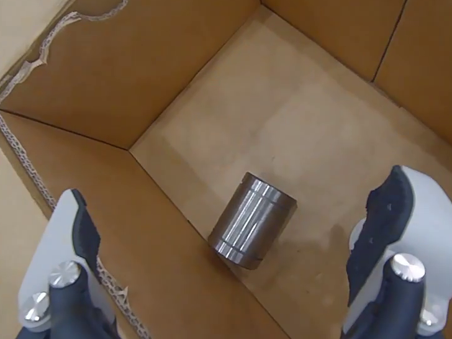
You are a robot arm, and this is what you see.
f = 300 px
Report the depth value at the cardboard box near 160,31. About 250 millimeters from the camera.
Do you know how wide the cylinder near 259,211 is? 47 millimeters, roughly.
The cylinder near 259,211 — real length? Around 66 millimeters long.
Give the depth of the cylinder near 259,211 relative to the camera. Maybe 225 millimeters.
